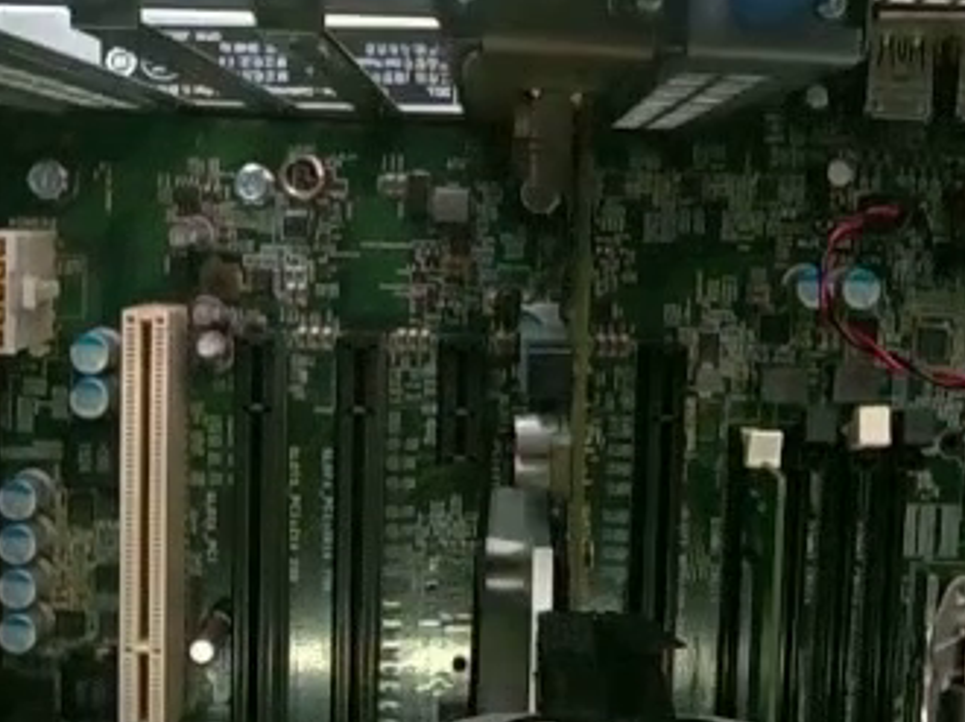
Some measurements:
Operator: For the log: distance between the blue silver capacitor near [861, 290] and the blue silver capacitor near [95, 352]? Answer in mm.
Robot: Roughly 154 mm.
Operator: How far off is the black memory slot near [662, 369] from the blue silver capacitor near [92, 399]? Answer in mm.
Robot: Roughly 115 mm.
